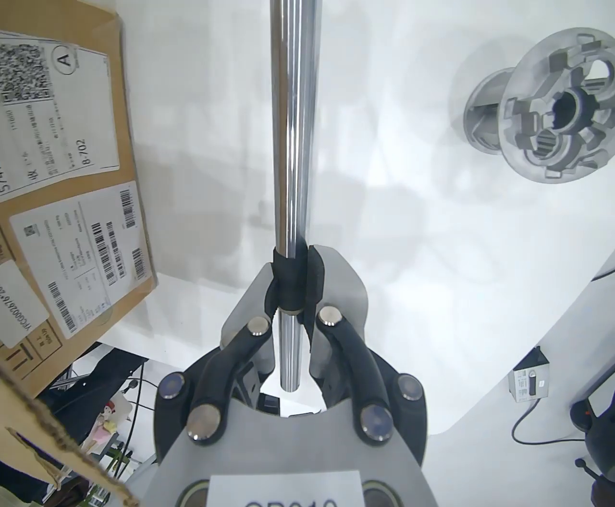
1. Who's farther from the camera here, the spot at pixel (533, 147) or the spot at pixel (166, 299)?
The spot at pixel (166, 299)
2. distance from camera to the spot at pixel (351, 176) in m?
Approx. 0.163 m
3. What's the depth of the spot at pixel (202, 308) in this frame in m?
Approx. 0.265 m
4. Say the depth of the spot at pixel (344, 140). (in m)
Approx. 0.153 m
